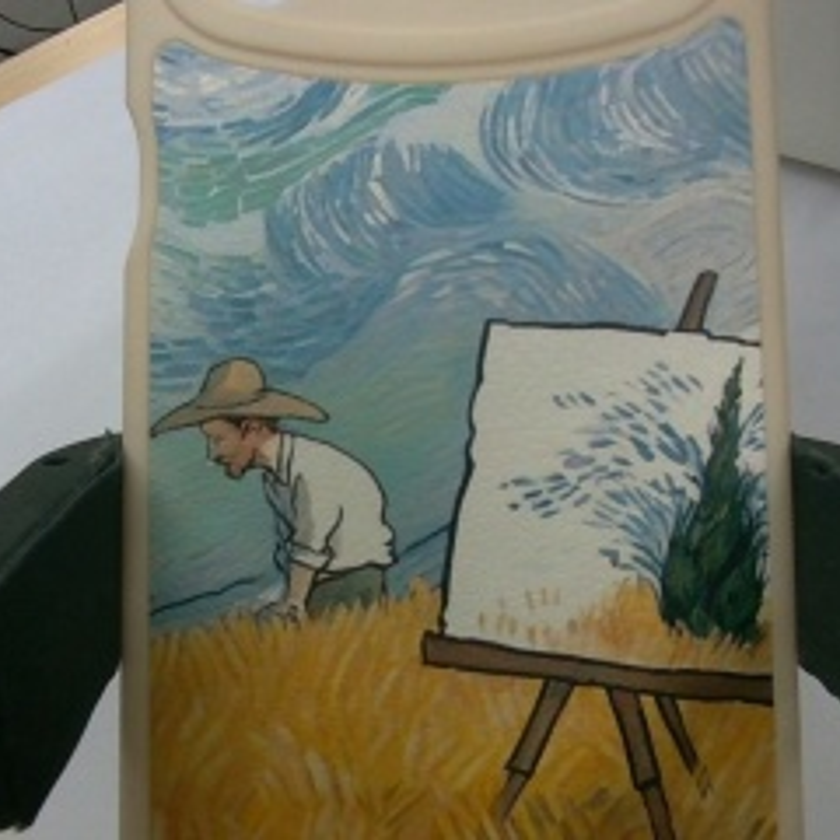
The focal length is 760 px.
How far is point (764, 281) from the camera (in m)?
0.08
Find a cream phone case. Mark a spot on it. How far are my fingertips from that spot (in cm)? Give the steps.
Where the fingertips would meet: pixel (453, 470), depth ≈ 11.4 cm
Cream phone case: pixel (463, 635), depth ≈ 7.9 cm
Ahead = object depth - fingertip depth = 7.9 - 11.4 = -3.5 cm
Right of the fingertips ≈ -0.2 cm
Down from the fingertips ≈ 1.5 cm
Straight-line distance = √(ahead² + right² + down²) = √((-3.5)² + (-0.2)² + 1.5²) = 3.8 cm
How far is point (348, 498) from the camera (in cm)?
8.0
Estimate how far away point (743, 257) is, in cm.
8.2
